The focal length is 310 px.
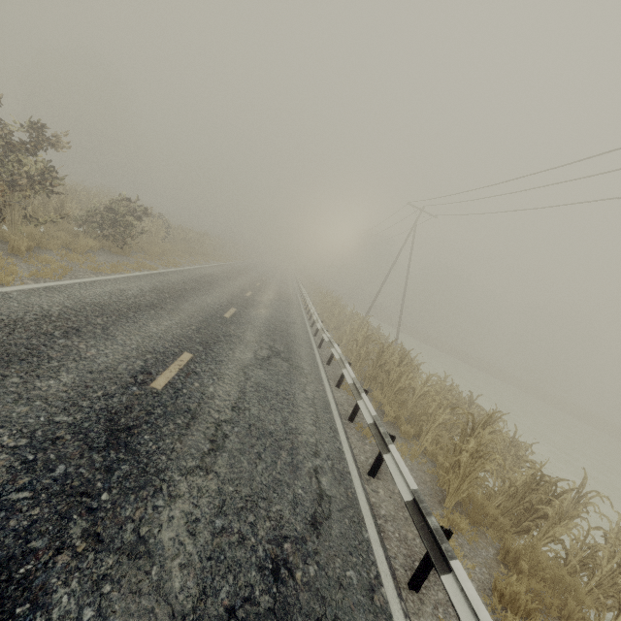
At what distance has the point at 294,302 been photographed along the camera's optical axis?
23.3 metres

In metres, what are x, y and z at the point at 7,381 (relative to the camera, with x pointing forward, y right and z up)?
(3.73, -3.64, -0.86)

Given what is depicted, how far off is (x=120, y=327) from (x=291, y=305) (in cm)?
1486

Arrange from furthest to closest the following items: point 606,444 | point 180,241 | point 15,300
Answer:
point 606,444
point 180,241
point 15,300

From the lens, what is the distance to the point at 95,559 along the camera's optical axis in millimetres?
2432

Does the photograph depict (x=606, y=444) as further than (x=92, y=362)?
Yes

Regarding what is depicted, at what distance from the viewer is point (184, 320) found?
8.50 m

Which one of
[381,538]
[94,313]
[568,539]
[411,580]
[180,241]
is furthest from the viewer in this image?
[180,241]

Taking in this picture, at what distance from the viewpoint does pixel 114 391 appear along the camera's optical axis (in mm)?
4402

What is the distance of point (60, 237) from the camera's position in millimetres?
12180

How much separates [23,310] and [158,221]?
50.3 feet

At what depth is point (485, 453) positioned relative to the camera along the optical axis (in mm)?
5828

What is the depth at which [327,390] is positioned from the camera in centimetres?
870

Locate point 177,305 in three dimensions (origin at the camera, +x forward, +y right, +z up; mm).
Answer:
(9531, -4095, 164)

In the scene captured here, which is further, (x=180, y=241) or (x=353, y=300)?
(x=353, y=300)

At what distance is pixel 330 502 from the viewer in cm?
438

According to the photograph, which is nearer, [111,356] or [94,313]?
[111,356]

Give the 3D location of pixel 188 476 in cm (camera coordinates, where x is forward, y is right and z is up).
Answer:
(359, -141, -192)
